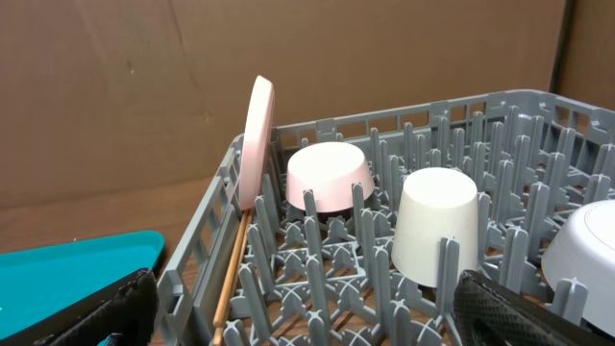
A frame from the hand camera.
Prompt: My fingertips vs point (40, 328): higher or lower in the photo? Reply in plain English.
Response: In the photo, the fingertips appear higher than point (40, 328).

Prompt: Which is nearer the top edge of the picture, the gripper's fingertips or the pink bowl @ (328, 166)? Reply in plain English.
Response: The pink bowl @ (328, 166) is closer to the top edge than the gripper's fingertips.

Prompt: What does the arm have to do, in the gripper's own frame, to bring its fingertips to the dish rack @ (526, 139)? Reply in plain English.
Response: It's 296mm to the right, 62mm down and 327mm forward.

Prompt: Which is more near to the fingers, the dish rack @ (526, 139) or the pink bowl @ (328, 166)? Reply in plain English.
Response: Nearer: the pink bowl

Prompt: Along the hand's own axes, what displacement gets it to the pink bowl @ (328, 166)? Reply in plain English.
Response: Using the gripper's own axes, the move from the fingertips to the pink bowl @ (328, 166) is 26mm to the right, 80mm down and 275mm forward.

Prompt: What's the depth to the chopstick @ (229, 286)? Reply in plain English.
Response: It's roughly 302mm from the lens.

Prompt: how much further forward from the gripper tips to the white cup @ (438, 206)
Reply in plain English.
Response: Around 135mm to go.

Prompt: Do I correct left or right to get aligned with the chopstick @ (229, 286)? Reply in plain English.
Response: Left, judging by the image.

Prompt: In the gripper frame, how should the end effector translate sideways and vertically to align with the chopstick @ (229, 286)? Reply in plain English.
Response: In gripper coordinates, pointing the fingers straight at the chopstick @ (229, 286) calls for a shift of 74mm to the left and 156mm down.

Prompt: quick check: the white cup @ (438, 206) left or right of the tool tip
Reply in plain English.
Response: Looks like right.

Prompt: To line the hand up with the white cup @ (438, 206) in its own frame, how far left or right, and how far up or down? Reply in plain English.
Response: The sideways and vertical offset from the gripper's axis to the white cup @ (438, 206) is 102mm to the right and 52mm down.

